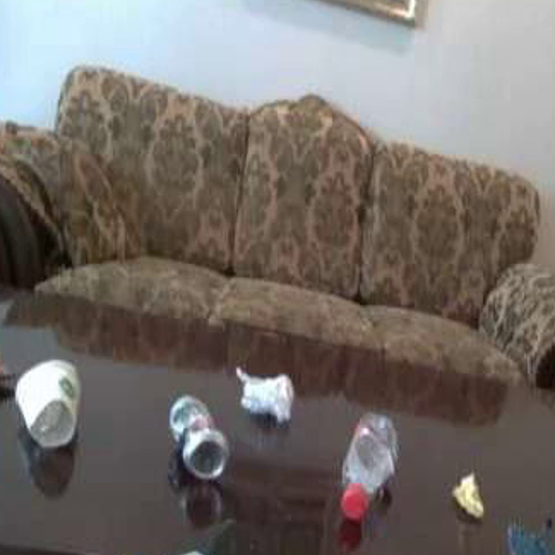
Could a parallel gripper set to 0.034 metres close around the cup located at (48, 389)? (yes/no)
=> no
